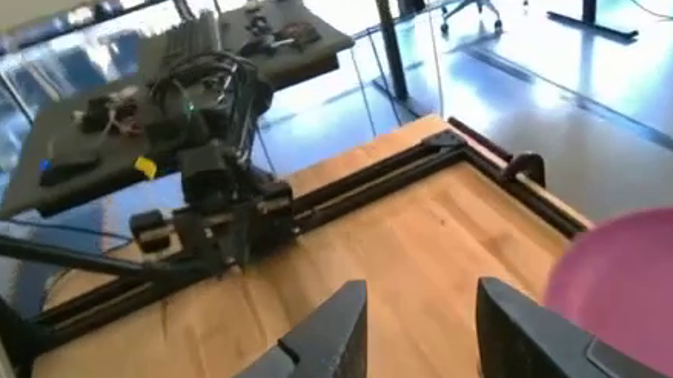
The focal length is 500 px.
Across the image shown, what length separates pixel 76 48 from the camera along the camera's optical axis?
3.283 metres

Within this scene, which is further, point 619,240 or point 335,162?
point 335,162

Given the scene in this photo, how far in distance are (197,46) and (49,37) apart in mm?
2535

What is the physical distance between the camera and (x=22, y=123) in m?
3.664

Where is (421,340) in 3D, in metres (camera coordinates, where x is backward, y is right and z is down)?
(-0.576, 0.102, 0.180)

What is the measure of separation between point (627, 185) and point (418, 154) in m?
1.510

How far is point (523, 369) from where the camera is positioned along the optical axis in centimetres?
7.4

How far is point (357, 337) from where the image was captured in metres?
0.078

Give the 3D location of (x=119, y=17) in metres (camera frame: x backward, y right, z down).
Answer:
(-3.270, -1.351, -1.068)

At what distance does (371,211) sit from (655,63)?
2613 mm

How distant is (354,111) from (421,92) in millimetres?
424

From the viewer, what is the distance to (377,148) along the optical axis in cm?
94.1

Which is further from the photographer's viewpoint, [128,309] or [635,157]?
[635,157]

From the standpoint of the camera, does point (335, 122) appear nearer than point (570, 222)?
No

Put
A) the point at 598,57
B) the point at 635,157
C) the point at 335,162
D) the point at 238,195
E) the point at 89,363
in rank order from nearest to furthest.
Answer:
1. the point at 238,195
2. the point at 89,363
3. the point at 335,162
4. the point at 635,157
5. the point at 598,57

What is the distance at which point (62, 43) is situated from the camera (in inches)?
127.96

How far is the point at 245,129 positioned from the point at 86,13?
2914mm

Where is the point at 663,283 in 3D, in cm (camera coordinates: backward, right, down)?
(-31.0, 21.7, 6.3)

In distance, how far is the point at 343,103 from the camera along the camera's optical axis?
3191 mm

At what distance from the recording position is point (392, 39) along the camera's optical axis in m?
2.842

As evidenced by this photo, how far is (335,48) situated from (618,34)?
2690 millimetres

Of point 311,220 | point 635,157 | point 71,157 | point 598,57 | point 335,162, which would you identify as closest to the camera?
point 311,220

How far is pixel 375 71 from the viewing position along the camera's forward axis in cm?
340.8
